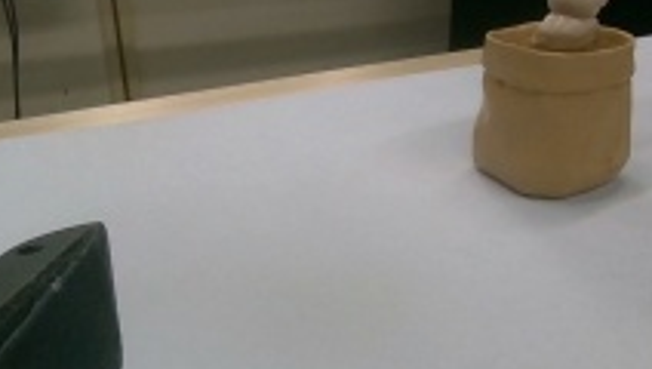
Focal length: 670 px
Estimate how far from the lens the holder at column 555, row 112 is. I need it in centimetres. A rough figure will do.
approximately 32 centimetres

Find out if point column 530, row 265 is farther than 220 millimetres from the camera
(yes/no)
yes

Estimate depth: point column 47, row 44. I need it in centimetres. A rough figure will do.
approximately 141 centimetres

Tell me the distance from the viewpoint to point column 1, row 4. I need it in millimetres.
approximately 1339 millimetres

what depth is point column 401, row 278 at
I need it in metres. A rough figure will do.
approximately 0.28 metres

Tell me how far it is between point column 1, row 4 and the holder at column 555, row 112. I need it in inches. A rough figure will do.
approximately 51 inches

